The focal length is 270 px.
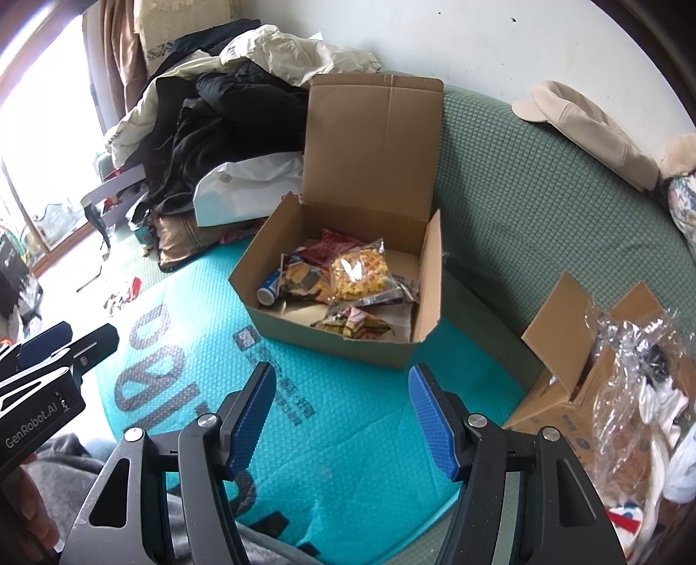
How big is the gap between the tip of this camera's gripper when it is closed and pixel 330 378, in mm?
247

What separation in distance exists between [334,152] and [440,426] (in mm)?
443

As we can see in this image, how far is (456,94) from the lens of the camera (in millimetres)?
306

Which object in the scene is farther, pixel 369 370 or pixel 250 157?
pixel 250 157

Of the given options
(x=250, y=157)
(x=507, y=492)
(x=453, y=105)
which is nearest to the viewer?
(x=507, y=492)

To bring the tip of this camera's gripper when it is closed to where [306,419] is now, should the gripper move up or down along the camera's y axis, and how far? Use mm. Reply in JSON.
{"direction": "down", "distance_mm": 125}

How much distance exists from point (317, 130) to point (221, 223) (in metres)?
0.255

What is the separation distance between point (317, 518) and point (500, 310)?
0.453 m

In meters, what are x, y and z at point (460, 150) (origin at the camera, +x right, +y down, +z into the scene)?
(0.187, -0.235, 0.354)

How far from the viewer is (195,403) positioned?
32.7 cm

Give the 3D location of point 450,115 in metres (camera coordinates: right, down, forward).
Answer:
(0.168, -0.285, 0.328)

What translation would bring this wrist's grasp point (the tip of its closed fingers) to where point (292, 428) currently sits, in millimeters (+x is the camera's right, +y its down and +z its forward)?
(-68, 135, 185)

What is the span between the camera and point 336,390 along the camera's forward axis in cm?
35.2

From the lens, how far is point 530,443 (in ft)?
0.202

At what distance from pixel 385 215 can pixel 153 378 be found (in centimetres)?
48.7

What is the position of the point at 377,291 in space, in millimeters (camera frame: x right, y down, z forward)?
(46, -7, 371)

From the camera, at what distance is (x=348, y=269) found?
390 millimetres

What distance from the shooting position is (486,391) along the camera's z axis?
0.347 m

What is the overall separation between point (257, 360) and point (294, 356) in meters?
0.058

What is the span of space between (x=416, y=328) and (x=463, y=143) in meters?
0.298

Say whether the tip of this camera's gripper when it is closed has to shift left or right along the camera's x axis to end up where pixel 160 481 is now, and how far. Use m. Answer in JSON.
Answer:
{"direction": "left", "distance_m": 0.060}

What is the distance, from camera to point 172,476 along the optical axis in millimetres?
257

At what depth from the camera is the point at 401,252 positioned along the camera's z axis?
0.502m

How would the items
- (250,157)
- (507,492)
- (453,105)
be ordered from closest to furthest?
(507,492) → (453,105) → (250,157)

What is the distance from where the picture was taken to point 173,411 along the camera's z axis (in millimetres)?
319

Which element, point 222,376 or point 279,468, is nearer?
point 279,468

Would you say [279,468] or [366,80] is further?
[366,80]
